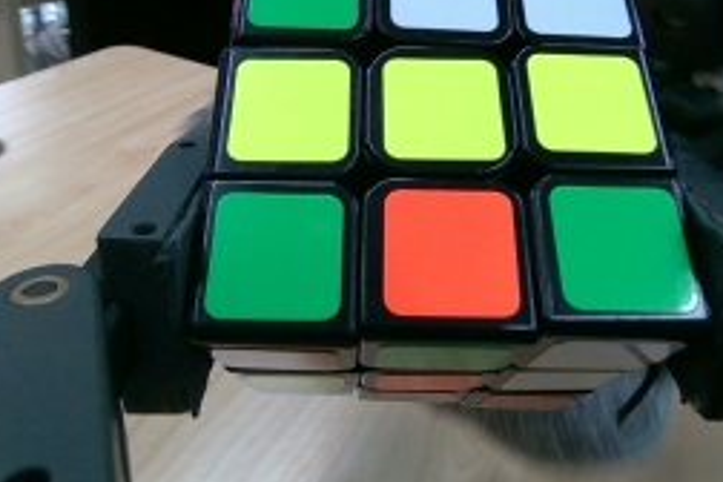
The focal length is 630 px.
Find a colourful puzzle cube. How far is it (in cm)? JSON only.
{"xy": [443, 142], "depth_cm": 8.5}
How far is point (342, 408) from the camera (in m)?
0.278
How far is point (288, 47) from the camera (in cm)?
9.2
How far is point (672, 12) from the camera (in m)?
0.177
